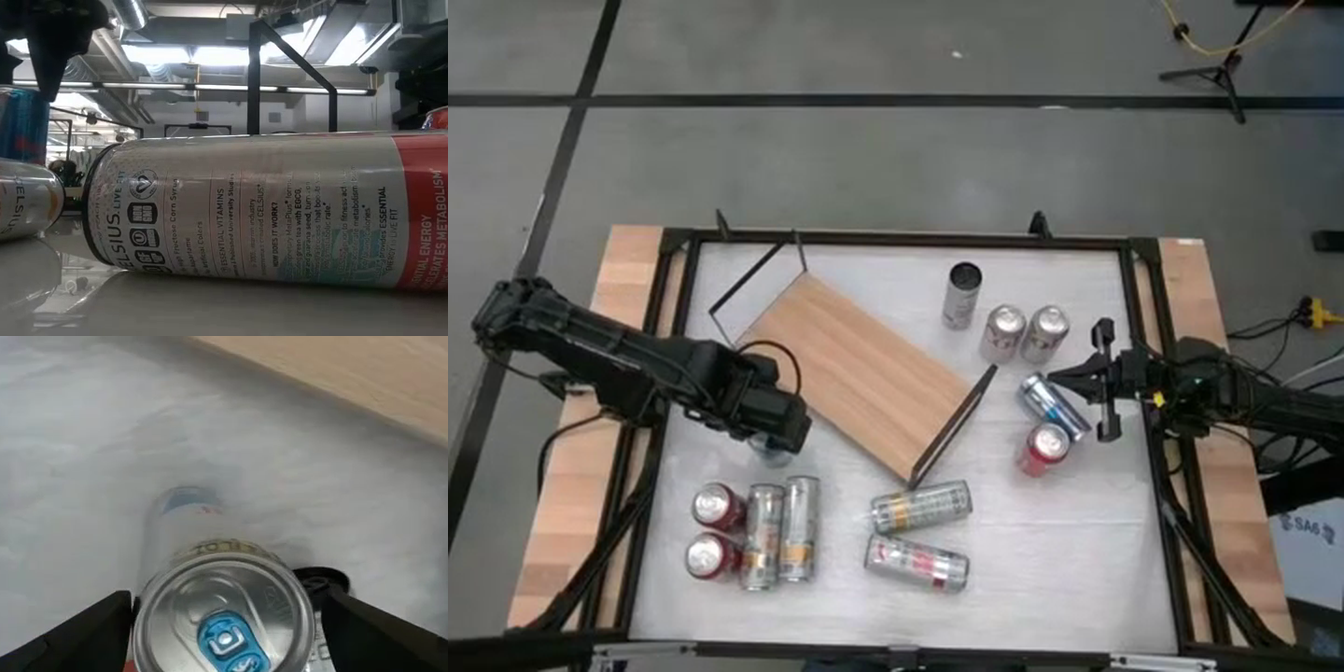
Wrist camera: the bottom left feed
Before approaching the upright blue aluminium can at <220, 634>, how far must I move horizontally and vertically to be lined up in cm?
Answer:
Left: 0.1 centimeters, then down: 0.7 centimeters.
In this picture, how far from the camera is the upright blue aluminium can at <220, 634> in cm?
Answer:
Roughly 10.7 centimeters.
